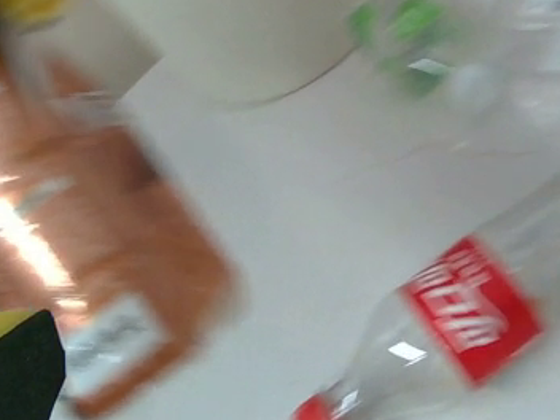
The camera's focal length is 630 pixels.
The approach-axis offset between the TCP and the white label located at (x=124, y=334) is 1.5 in.
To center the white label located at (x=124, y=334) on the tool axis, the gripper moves 2.2 in left and 1.5 in down.
